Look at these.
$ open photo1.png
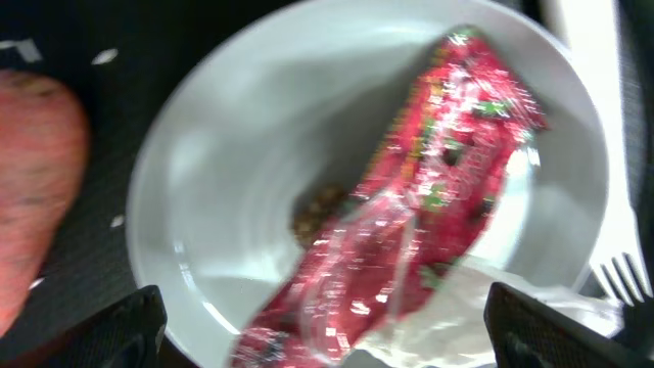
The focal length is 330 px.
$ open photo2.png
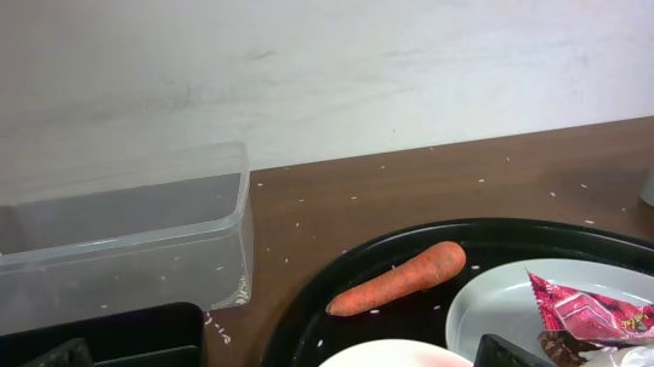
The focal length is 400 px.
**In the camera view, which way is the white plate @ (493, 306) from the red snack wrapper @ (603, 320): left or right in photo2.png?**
left

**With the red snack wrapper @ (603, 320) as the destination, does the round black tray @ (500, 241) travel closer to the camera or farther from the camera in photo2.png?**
closer

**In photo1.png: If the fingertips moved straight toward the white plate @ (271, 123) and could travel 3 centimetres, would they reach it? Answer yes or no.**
no

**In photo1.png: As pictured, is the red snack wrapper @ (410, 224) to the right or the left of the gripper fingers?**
right

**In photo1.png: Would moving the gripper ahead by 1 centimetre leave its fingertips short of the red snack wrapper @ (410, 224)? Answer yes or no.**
yes

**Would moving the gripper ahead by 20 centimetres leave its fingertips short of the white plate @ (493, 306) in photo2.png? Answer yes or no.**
no

